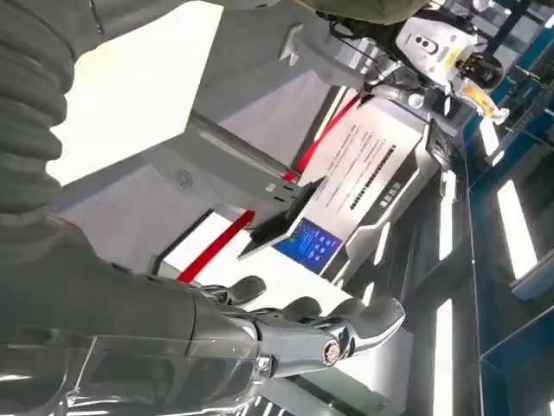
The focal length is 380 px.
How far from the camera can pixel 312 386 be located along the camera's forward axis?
12.828 ft

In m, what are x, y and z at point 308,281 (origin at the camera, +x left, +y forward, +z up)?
(-0.356, 4.109, -0.807)

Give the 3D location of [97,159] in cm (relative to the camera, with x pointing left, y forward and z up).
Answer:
(27.6, 60.6, 7.6)

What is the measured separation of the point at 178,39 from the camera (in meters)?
0.618

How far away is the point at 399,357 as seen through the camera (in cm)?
385.2

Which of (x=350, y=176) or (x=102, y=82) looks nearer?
(x=102, y=82)

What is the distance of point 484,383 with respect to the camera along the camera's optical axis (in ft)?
7.122

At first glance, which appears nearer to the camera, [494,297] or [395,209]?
[494,297]

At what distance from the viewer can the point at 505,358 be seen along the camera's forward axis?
7.422ft

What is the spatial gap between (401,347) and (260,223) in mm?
3092

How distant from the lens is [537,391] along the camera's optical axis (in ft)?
6.826

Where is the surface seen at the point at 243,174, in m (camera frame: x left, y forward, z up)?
(0.140, 1.653, 0.144)

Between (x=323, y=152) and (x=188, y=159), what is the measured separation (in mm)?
7242

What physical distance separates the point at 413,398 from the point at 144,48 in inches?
155.35

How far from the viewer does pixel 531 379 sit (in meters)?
2.155

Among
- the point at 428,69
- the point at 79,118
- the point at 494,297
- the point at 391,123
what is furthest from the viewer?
the point at 391,123

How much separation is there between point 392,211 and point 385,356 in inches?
212.00

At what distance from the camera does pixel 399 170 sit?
321.49 inches

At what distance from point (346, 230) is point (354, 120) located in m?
2.888

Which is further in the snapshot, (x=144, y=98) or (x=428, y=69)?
(x=428, y=69)

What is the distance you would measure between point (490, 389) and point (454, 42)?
2028 mm

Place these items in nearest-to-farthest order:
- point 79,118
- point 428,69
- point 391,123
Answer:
point 79,118, point 428,69, point 391,123

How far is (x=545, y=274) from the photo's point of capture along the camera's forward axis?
2317 mm
